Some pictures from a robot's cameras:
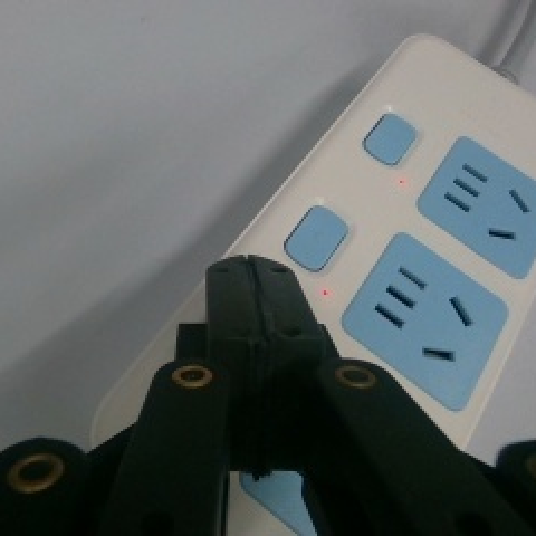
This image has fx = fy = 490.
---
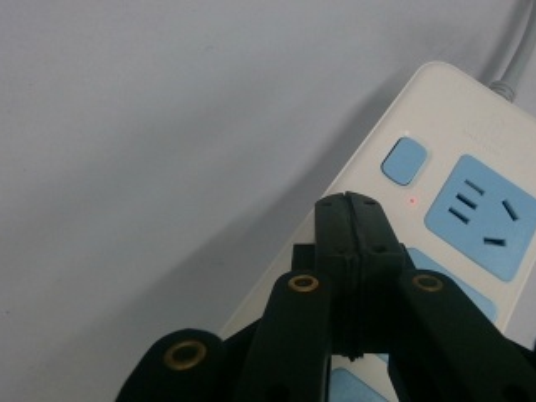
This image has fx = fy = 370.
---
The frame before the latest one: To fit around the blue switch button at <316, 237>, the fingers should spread 1.2 cm.
